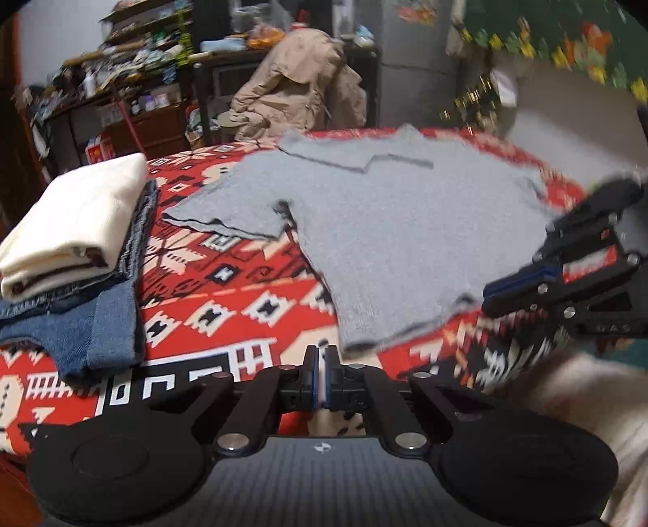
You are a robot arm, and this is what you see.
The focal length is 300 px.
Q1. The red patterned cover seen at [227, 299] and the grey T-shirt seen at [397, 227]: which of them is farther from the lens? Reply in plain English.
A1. The grey T-shirt is deeper.

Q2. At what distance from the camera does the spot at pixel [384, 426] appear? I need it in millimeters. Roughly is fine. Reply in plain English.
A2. Close to 67mm.

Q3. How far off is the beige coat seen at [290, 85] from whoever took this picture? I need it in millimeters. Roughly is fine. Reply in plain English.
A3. 941mm, roughly.

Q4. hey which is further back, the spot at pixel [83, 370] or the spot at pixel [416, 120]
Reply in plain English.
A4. The spot at pixel [416, 120] sits farther back.

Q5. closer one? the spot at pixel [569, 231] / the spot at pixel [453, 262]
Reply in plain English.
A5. The spot at pixel [569, 231] is nearer.

